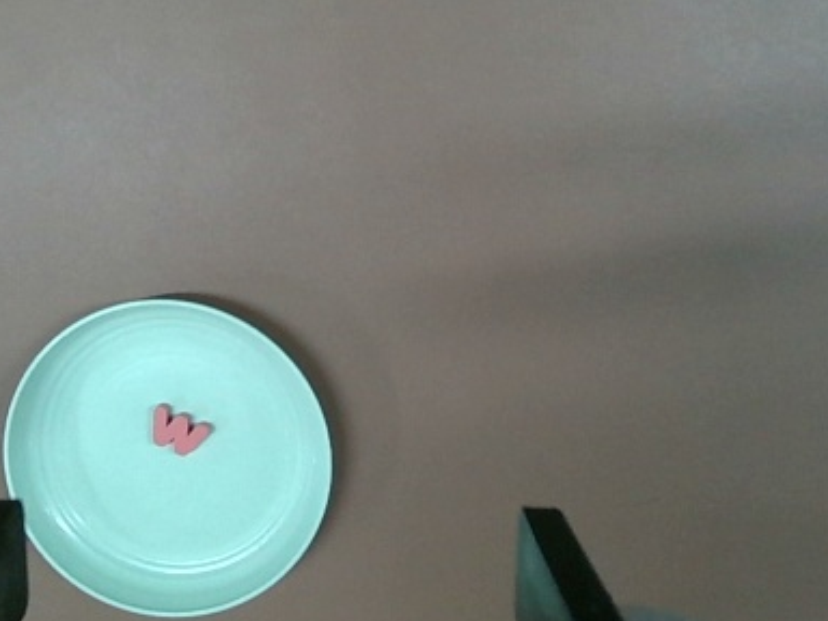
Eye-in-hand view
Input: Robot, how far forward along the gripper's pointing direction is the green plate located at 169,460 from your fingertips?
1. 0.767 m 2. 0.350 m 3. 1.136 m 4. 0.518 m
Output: 2.
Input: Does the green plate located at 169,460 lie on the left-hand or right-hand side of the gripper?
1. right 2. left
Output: 2.
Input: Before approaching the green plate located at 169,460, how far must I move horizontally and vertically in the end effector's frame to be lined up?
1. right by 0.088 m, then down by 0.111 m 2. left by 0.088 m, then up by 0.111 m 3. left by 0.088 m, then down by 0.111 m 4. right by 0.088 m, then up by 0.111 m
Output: 3.
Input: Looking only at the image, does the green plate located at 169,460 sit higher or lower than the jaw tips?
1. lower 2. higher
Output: 2.
